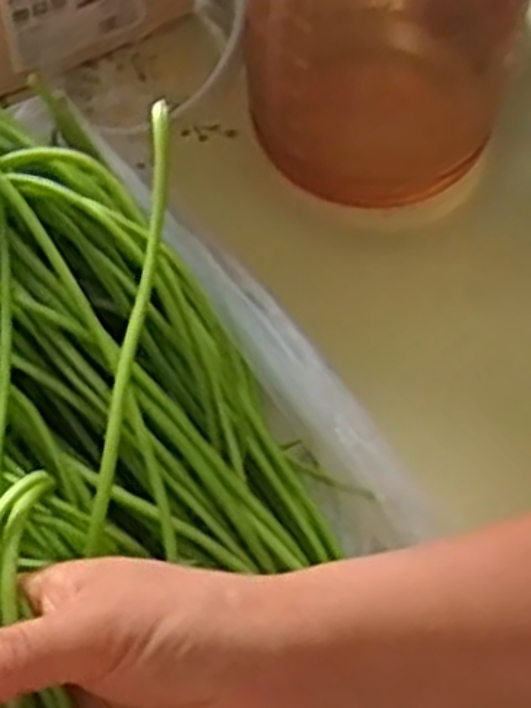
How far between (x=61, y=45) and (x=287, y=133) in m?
0.146

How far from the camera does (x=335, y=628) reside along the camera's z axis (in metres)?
0.328

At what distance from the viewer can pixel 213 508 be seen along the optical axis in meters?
0.402

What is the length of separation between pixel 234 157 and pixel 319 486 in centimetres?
19.2

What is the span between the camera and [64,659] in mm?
304

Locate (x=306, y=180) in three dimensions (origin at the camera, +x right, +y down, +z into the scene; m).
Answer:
(0.019, -0.084, 0.513)

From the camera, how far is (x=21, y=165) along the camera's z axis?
1.469ft

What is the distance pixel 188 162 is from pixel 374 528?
8.99 inches

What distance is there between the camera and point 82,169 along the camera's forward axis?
450mm

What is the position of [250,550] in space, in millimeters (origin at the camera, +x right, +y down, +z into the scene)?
(-6, 75, 397)

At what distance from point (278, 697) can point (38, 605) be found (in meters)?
0.083

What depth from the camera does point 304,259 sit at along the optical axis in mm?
529

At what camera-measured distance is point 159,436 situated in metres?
0.408

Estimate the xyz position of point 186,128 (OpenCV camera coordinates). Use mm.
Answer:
(-42, -118, 551)

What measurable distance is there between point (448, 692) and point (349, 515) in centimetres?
10.2

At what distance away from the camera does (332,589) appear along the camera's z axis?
0.337 m

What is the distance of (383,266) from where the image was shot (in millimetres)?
509
